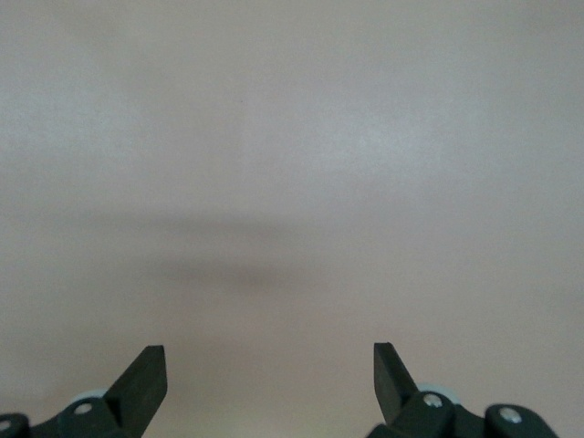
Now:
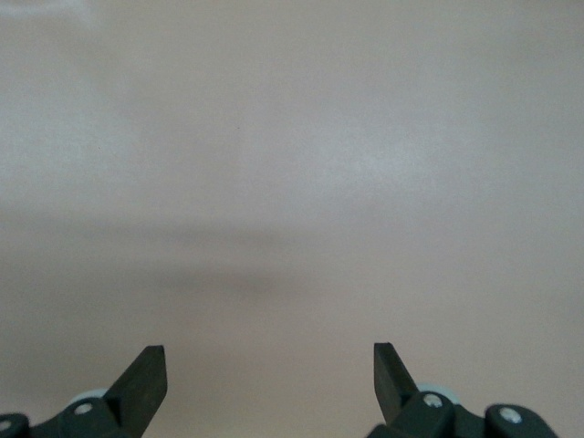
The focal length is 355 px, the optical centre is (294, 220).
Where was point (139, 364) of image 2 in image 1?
on the gripper
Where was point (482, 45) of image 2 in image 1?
[491, 14]
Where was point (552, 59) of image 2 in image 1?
[564, 29]
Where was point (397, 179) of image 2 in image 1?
[402, 153]
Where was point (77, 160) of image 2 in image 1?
[79, 134]
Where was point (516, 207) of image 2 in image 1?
[521, 182]
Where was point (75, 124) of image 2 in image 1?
[76, 97]
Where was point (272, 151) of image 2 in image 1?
[276, 124]
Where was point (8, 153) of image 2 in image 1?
[9, 127]
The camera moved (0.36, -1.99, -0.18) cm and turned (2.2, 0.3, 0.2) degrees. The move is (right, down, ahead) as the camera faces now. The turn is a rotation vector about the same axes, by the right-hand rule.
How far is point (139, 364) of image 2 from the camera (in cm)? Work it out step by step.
Same point in image 1: it moves with the camera, so can't triangulate
Depth: about 13.0 cm
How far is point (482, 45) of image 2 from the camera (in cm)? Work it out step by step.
Same point in image 1: (491, 14)
Lens distortion: small
Without the rotation = (491, 14) rotated by (-2.2, -0.3, -0.2) degrees = (484, 32)
Disparity in y = 32 - 45 = -13 px
Pixels from centre = 32 - 220 = -188 px
Depth = (focal length * move down - pixels from centre * move ahead) / disparity = (355 * (-1.99) - (-188) * (-0.18)) / (-13) = (-706.45 - 33.84) / (-13) = -740.29 / (-13) = 56.9 cm
